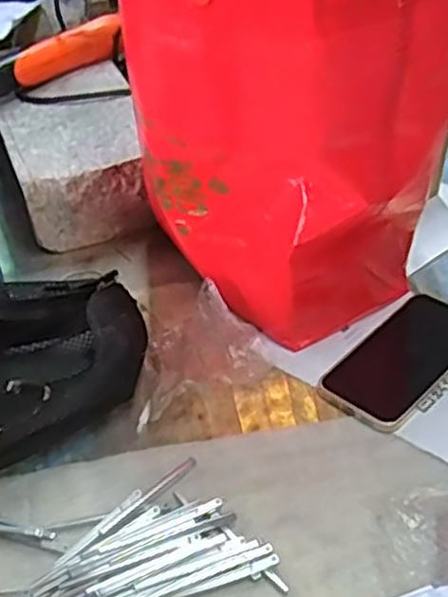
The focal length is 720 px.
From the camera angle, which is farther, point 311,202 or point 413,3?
point 311,202

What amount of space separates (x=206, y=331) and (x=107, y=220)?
17.4cm

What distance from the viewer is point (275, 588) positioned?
1.432 feet

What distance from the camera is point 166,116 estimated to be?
0.513 metres

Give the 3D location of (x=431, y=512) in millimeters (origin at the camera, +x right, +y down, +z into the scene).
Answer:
(136, 139, 453)

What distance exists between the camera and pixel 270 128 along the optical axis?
1.581ft

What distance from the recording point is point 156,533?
1.510ft

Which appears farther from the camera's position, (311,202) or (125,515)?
(311,202)

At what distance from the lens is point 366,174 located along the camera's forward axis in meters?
0.505

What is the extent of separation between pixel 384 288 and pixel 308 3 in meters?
0.269

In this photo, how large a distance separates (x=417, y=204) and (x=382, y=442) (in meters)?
0.196

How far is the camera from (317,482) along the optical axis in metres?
0.494

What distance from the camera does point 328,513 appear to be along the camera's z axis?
475 millimetres

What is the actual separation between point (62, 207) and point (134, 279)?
0.310 feet

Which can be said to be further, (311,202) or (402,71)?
(311,202)

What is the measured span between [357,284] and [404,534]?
228 mm

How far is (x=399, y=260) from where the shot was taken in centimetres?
63.7

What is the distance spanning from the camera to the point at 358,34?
435mm

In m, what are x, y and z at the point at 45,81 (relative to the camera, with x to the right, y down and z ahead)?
(-0.177, -0.208, 0.760)

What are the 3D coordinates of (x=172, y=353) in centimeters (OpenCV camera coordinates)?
(-4.2, 4.6, 58.0)

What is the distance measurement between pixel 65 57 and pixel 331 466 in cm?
49.6
